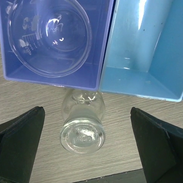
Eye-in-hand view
left/right shift for the blue three-compartment box seen at x=142, y=45: right: 6.4 centimetres
remaining fingertip advance to the blue three-compartment box seen at x=142, y=45: 7.2 centimetres
